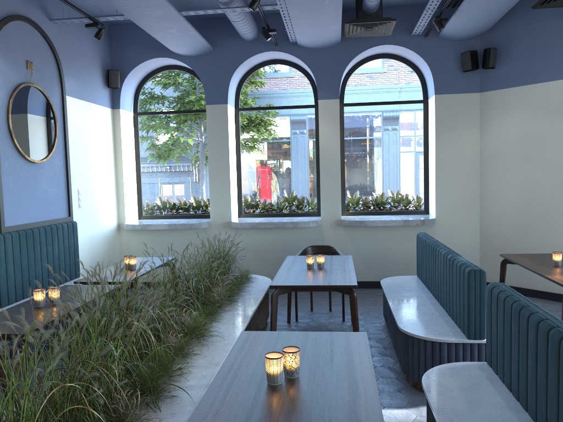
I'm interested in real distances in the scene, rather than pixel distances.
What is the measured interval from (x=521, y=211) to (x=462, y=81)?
1.91 meters

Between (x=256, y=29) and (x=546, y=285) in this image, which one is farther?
(x=256, y=29)

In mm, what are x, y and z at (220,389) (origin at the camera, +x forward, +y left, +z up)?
(2017, 251, -738)

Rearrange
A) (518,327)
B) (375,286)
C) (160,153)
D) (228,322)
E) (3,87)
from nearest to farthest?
(518,327)
(228,322)
(3,87)
(375,286)
(160,153)

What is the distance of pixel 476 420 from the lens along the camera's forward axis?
231 centimetres

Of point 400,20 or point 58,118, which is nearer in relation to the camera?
point 58,118

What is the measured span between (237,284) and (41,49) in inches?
136

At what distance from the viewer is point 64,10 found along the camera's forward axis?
19.5 feet

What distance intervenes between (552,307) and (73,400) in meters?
5.47

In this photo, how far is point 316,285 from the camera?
3875 mm

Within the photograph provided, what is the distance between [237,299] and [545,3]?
4459 millimetres

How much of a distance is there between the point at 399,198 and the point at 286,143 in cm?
190

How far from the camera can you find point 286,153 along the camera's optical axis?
7.44 m

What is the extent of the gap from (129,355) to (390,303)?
251 centimetres

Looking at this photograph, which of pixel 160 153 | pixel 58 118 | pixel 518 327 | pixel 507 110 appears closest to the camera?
pixel 518 327

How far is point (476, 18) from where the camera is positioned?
5.63 metres

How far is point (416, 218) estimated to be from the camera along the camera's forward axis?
21.7ft

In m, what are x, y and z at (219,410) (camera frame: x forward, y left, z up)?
(1.84, 0.23, -0.75)

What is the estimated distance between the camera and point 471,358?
345cm

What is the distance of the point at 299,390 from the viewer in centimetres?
199

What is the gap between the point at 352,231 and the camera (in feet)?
22.7

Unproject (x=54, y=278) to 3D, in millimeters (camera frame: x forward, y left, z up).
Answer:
(5488, 2559, -758)

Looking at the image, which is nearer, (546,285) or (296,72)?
(546,285)
